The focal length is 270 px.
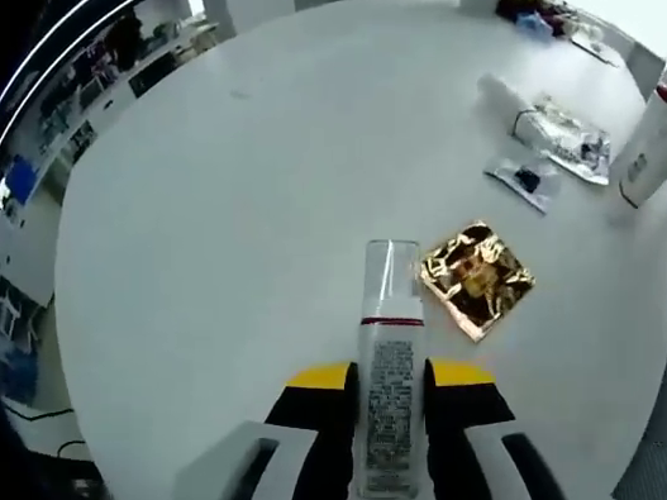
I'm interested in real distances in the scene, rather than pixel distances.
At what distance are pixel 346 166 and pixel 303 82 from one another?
195 mm

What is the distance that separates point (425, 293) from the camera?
0.15 meters

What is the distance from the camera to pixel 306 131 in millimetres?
251

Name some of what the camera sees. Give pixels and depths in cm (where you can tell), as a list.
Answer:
- gold foil sachet (477, 277): 14.9 cm
- small sachet (525, 176): 17.6 cm
- clear bottle (392, 296)
- white round table (241, 189): 22.7 cm
- white tube (504, 95): 19.8 cm

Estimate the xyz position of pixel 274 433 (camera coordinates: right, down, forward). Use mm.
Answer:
(-19, 51, 62)

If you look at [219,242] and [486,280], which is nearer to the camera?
[486,280]

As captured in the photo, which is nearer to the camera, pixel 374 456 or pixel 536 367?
pixel 374 456

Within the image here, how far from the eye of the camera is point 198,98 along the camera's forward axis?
14.98 inches

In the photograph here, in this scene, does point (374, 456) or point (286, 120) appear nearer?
point (374, 456)

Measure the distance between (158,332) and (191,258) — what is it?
0.07 metres

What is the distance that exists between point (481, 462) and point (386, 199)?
0.572 feet

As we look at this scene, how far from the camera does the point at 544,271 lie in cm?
14.0

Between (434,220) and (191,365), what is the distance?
20.0cm

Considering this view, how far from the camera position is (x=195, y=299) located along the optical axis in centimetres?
18.2

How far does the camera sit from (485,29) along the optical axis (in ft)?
1.33

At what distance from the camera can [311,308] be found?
163 millimetres

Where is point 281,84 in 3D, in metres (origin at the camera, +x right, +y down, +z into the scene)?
(-0.084, -0.232, 0.325)

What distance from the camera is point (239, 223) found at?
0.680ft
